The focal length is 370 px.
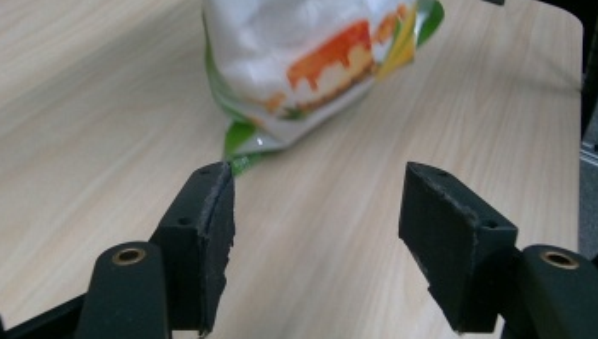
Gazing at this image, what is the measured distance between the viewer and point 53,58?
0.229 metres

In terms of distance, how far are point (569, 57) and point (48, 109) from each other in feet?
1.246

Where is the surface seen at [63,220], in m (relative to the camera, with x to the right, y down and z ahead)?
(-0.109, 0.024, 0.166)

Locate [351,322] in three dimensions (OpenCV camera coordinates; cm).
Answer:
(2.2, 6.5, 15.7)

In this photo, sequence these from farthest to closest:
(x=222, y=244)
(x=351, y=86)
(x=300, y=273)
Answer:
(x=351, y=86)
(x=300, y=273)
(x=222, y=244)

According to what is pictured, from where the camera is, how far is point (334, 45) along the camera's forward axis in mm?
167

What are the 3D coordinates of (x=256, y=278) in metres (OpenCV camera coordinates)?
(-0.019, 0.048, 0.163)

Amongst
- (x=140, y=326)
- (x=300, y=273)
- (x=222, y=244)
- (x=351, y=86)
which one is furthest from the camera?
(x=351, y=86)

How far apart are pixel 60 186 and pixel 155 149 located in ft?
0.160

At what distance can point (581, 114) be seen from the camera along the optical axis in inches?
10.36

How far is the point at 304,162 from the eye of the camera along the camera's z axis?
205 mm

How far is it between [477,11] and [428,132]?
175mm

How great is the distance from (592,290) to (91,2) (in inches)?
12.82

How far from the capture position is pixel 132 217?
172 mm

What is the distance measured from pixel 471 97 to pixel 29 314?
0.898 ft

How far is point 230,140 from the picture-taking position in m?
0.190

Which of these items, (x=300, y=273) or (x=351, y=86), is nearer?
(x=300, y=273)

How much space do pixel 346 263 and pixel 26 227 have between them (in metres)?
0.147

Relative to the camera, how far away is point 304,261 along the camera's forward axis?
0.559 ft

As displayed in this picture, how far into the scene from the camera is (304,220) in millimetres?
183

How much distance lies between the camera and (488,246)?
0.072 m

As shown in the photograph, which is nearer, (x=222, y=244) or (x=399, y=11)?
(x=222, y=244)

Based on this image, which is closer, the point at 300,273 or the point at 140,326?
the point at 140,326
